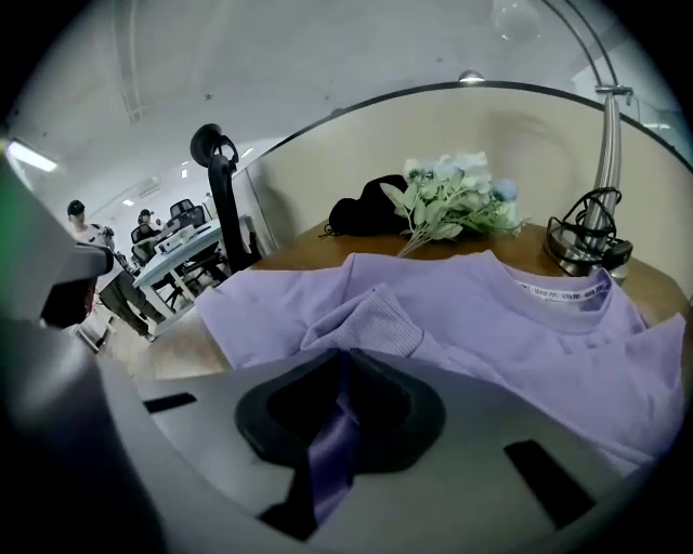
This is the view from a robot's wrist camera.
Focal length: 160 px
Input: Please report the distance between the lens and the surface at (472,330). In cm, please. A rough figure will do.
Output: About 9 cm.
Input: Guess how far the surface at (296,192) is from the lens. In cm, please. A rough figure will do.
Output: About 57 cm.
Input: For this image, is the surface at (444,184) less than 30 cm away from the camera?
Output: Yes.
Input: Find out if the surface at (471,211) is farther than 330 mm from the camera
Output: No.
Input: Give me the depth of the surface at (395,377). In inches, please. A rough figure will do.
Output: About 3 in.
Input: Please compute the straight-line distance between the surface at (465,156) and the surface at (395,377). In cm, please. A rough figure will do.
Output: About 25 cm.
